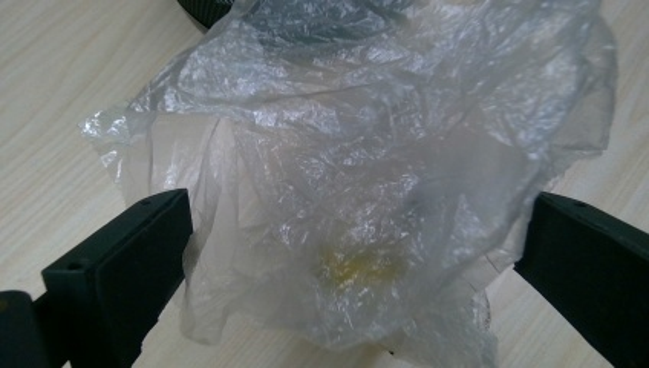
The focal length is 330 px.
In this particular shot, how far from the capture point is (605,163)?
0.637 feet

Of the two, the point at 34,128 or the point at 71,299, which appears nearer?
the point at 71,299

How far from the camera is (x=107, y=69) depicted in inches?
8.75

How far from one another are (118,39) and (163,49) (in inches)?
1.36

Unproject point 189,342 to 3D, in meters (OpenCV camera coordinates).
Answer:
(-0.071, 0.083, 0.173)

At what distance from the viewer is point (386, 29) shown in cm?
15.2

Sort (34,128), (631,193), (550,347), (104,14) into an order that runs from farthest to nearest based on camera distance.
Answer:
(104,14)
(34,128)
(631,193)
(550,347)

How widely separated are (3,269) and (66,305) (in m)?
0.191

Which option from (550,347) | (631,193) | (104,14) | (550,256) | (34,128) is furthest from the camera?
(104,14)

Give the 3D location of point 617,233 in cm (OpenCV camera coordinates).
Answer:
(5.9, 1.0, 6.6)

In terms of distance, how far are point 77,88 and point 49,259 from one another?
4.40 inches

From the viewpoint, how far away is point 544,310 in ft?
0.563

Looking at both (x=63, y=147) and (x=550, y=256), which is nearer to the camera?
(x=550, y=256)

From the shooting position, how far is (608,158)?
19.5 cm

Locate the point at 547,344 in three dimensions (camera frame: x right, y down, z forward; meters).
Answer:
(0.113, 0.081, 0.167)

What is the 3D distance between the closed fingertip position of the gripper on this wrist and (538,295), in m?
0.130

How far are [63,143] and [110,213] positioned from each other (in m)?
0.060

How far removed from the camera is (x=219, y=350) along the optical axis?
17.2 centimetres

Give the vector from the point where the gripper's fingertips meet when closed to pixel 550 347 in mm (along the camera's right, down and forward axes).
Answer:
(105, 75, 53)

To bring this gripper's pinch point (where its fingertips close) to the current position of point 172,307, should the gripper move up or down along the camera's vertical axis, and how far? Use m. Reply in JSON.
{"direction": "down", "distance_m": 0.059}

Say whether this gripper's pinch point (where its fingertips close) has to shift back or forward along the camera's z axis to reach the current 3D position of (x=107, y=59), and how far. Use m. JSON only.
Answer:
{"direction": "forward", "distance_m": 0.111}

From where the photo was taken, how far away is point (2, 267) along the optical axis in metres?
0.187

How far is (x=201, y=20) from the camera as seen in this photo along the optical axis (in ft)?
0.728

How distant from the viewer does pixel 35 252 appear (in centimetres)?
18.9

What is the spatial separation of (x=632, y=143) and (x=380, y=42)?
0.171 metres

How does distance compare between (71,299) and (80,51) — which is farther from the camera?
(80,51)

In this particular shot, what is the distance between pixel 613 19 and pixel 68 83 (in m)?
0.366
